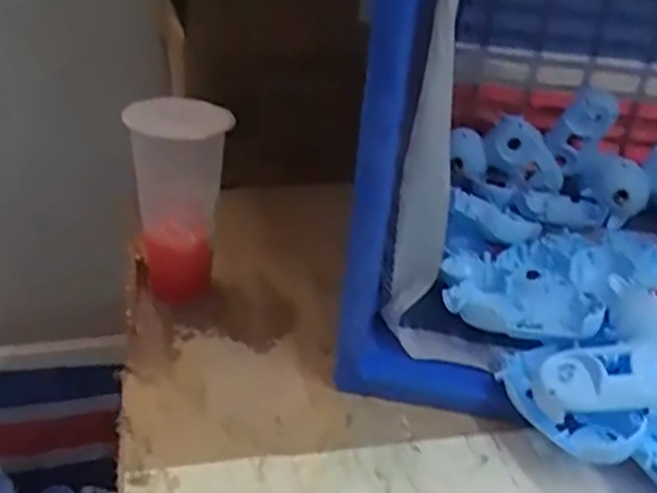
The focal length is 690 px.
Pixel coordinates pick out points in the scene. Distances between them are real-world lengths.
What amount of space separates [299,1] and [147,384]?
1.425 ft

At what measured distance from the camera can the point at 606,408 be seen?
49.1 cm

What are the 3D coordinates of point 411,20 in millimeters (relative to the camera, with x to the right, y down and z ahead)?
(54, -147, 451)

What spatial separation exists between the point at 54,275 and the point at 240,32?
1.735 ft

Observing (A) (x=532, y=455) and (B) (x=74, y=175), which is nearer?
(A) (x=532, y=455)

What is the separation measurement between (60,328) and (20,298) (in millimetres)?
140

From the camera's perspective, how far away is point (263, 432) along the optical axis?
21.04 inches

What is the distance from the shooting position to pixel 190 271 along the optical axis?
65.2cm

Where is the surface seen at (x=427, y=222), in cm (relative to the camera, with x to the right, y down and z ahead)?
(8.2, -2.0, 57.6)

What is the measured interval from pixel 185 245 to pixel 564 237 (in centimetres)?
39.1

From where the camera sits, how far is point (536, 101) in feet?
2.79

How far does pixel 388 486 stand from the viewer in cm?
49.2

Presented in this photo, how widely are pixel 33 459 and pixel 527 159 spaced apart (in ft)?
2.79

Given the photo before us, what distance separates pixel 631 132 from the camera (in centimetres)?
85.2

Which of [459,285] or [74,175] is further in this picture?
[74,175]

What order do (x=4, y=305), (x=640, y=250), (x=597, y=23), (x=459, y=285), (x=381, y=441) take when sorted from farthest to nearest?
1. (x=4, y=305)
2. (x=597, y=23)
3. (x=640, y=250)
4. (x=459, y=285)
5. (x=381, y=441)

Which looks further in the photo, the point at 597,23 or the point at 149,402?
the point at 597,23

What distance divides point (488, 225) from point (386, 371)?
0.637 ft

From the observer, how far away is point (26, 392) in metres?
1.05

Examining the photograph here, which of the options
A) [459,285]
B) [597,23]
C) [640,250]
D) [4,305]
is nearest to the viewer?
[459,285]

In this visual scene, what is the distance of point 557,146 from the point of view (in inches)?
32.91

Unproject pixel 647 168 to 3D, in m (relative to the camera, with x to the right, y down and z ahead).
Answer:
(0.370, -0.091, 0.800)

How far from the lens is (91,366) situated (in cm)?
105.7
